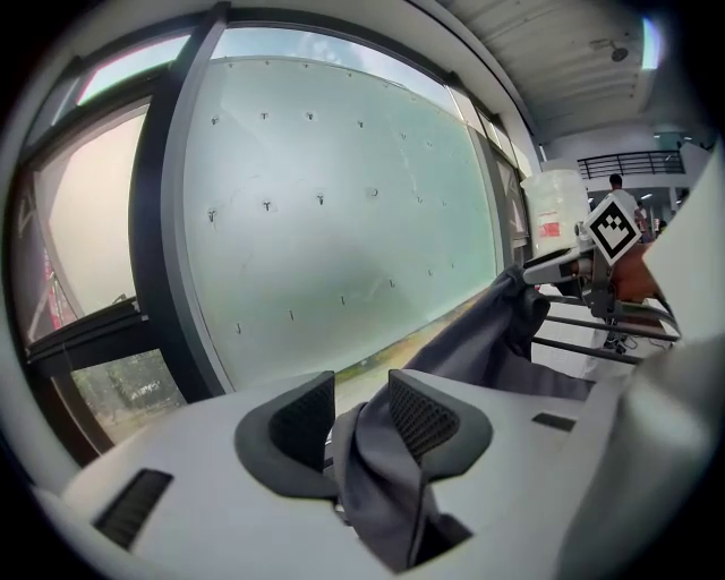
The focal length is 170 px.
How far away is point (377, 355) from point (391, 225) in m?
0.464

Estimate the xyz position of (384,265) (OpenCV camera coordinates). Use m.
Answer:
(0.083, -0.081, 0.569)

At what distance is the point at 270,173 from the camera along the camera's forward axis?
0.377m

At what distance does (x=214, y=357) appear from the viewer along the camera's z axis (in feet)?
1.110

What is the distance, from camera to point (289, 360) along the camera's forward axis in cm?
44.8

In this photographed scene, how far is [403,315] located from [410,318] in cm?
4.2

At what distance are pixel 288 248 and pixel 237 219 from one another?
0.502 ft

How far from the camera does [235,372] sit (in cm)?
37.8

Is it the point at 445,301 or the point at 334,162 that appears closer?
the point at 334,162

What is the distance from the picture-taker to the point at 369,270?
0.543m

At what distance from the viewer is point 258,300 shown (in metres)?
0.401

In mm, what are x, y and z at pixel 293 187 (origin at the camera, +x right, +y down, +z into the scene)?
(-182, -282, 411)

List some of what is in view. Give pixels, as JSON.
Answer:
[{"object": "cloth", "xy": [380, 477]}]

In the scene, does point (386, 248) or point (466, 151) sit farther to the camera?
point (466, 151)

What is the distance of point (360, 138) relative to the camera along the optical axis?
48.3 cm

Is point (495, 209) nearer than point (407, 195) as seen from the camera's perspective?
No

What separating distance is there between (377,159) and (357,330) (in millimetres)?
603

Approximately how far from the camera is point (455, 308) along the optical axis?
0.806m
